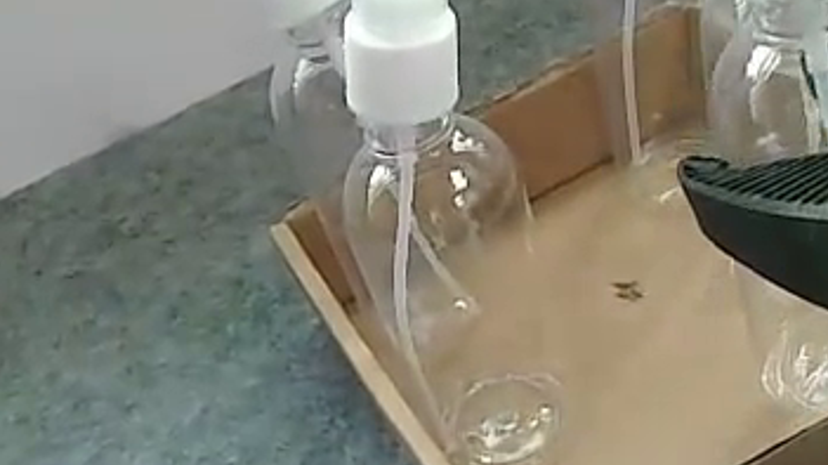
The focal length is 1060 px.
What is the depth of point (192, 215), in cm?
40.4
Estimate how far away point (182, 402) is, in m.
0.34
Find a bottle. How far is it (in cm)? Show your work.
Location: (437, 197)
Opposite edges: (344, 200), (510, 155)
Size in pixels = √((510 − 344)² + (200 − 155)²) = 172 px
Actual size ≈ 3.8 cm
Distance from the camera = focal length × actual size / size in pixels = 1060 × 3.8 / 172 = 23.4 cm
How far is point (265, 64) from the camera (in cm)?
46.1
